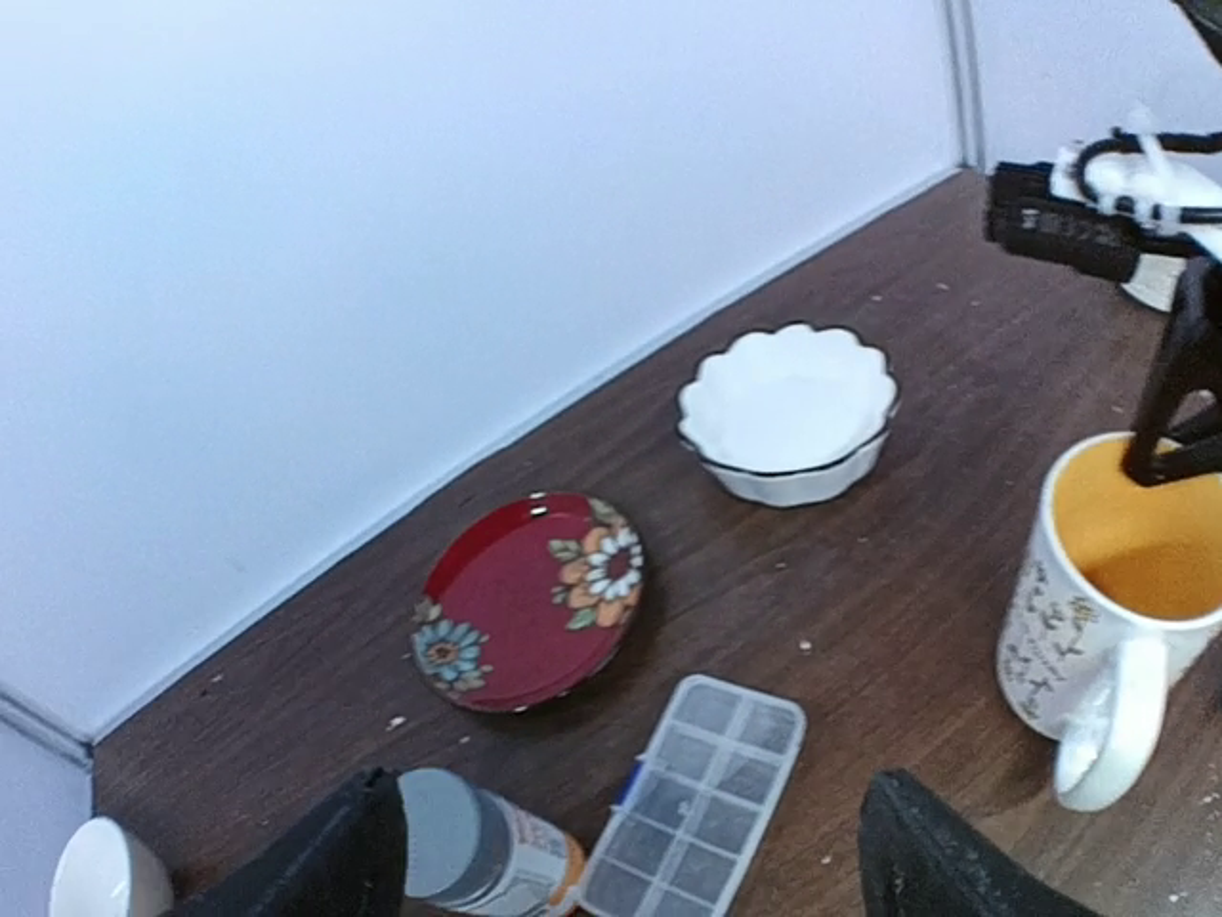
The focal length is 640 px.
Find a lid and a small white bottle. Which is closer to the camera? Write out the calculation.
Lid: pixel (527, 602), depth ≈ 39.1 cm
Small white bottle: pixel (482, 854), depth ≈ 19.9 cm
Comparison: 19.9 < 39.1
Closer: small white bottle
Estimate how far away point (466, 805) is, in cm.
20.7
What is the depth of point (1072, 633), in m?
0.184
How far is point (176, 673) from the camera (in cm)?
47.0
